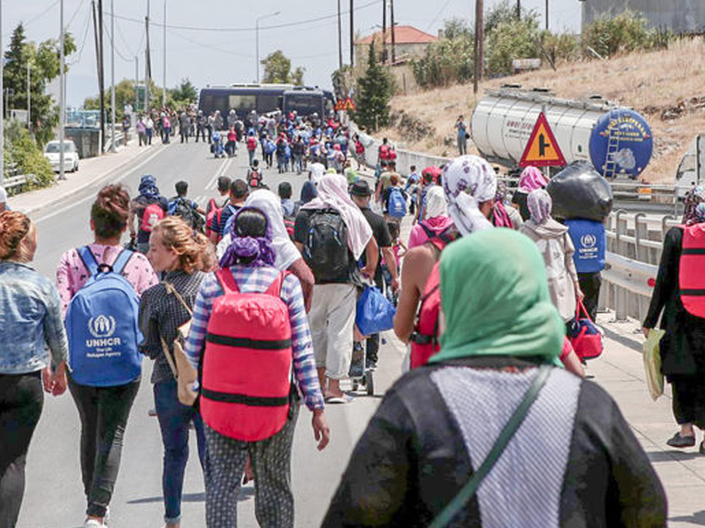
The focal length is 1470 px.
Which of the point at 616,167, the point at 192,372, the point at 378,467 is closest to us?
the point at 378,467

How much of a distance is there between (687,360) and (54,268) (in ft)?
56.8

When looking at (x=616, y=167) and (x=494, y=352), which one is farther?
(x=616, y=167)

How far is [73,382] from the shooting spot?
7669mm

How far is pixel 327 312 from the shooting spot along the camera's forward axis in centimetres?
1147

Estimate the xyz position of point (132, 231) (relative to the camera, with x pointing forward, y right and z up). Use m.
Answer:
(15.74, -2.38, 0.35)

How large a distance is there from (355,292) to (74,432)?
244cm

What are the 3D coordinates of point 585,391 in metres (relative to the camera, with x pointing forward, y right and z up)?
(3.06, 0.48, -0.27)

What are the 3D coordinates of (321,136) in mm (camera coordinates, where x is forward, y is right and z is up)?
(59838, -1288, 5221)

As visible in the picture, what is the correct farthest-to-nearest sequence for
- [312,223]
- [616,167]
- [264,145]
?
[264,145]
[616,167]
[312,223]

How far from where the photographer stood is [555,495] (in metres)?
2.97

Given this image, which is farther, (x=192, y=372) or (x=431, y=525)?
(x=192, y=372)

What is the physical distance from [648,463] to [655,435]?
7432 mm

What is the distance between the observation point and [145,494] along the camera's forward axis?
8.93m

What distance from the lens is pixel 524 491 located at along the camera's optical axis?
9.69ft

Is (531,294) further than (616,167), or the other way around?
(616,167)

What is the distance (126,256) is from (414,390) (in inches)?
208

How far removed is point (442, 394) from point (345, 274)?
854 cm

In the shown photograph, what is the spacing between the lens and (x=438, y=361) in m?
3.04

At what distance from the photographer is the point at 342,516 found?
3.01m

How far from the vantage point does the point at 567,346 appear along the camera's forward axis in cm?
708

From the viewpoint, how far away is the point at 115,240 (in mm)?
8055

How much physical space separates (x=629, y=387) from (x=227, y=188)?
4803 millimetres
